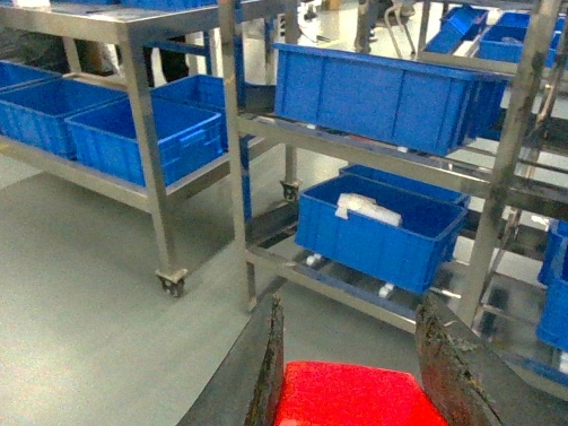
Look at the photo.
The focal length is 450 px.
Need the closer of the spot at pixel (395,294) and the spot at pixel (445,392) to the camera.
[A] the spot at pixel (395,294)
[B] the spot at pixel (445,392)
B

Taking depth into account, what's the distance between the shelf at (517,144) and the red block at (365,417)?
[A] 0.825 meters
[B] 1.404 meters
A

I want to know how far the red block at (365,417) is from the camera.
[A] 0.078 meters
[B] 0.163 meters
A

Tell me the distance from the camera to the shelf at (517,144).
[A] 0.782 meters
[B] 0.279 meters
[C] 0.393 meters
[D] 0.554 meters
A

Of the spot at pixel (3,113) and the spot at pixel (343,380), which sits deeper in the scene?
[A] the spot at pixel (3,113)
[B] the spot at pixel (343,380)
A

